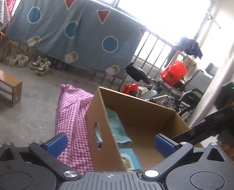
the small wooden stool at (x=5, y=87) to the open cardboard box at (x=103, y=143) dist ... 0.98 m
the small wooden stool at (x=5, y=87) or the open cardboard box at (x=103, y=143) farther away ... the small wooden stool
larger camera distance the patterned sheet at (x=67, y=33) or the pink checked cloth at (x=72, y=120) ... the patterned sheet
